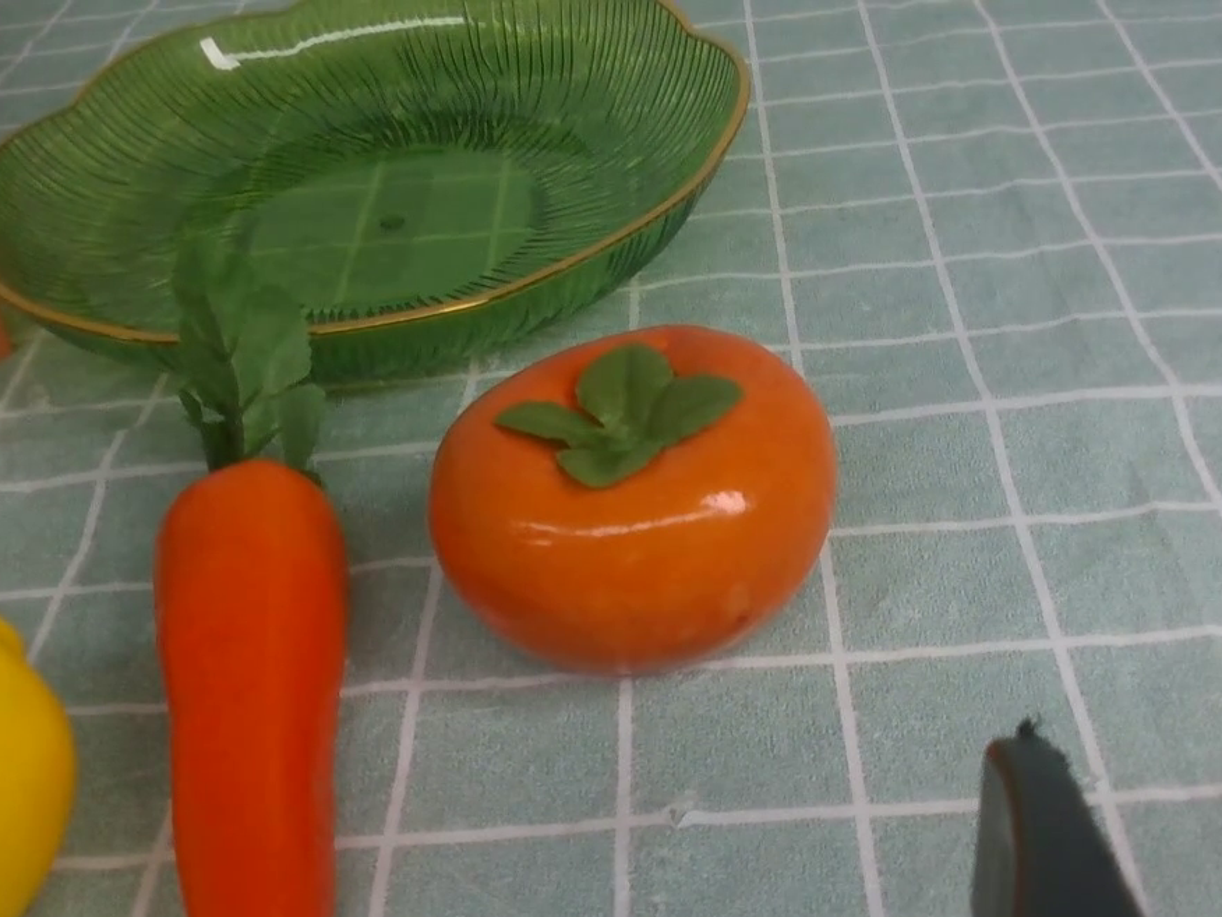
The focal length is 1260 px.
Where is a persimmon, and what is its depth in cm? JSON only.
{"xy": [636, 469], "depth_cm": 24.9}
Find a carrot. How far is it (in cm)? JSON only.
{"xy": [251, 553], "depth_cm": 26.9}
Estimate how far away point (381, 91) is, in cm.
48.9
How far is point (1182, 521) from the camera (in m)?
0.299
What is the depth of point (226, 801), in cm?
22.9
